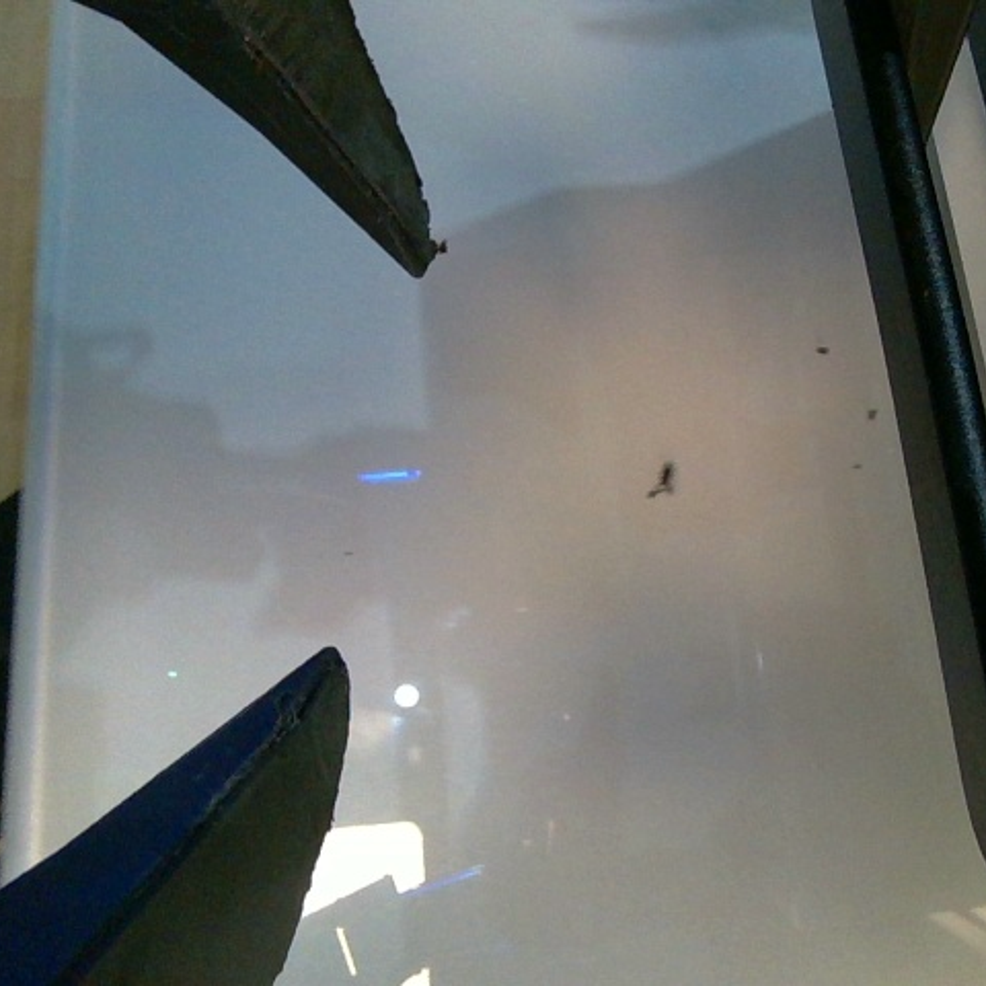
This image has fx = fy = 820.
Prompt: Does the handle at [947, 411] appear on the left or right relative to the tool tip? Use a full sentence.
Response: Relative to the gripper, the handle at [947, 411] is on the right.

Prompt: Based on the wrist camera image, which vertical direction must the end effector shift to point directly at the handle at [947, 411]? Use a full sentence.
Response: To face the handle at [947, 411] head-on, the arm should shift in its camera frame up.

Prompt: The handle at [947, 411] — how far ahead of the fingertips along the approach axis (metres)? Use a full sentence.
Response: Only counting the approach direction, the handle at [947, 411] is forward of the fingertip plane by 0.015 metres.

